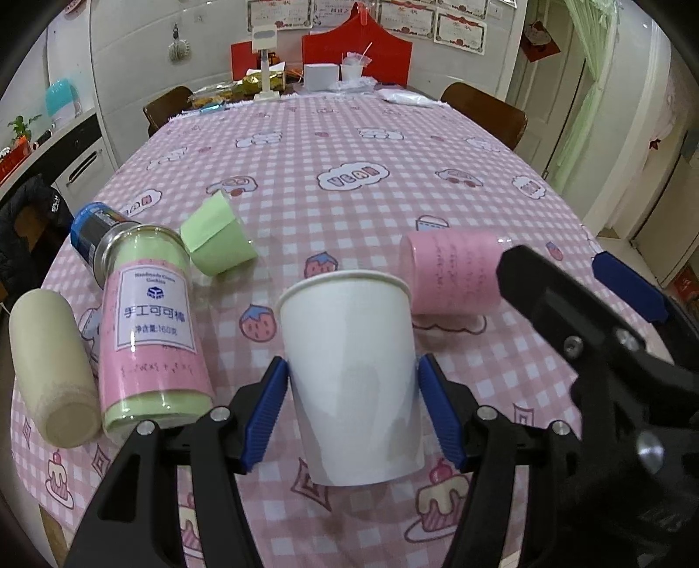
Prompt: From where this photo was taken, how far away is point [221, 271] in mm? Just the number.
Response: 190

Prompt: checking depth order, point [451, 154] or point [492, 111] nearer the camera?
Response: point [451, 154]

Prompt: Report the depth value at point [249, 308]. In mm, please. Just the number.
Response: 186

Prompt: What's the distance between point [451, 154] and point [271, 347] in mm? Just the number.
Response: 399

Prompt: Which of point [303, 103] or point [271, 347] is the shorter distance from the camera?
Response: point [271, 347]

Prompt: What's the z-distance of point [391, 102] from the camera in mm? Just the number.
Response: 577

Prompt: how far point [221, 271] from point [249, 308]
In mm, please. Just the number.
Response: 38

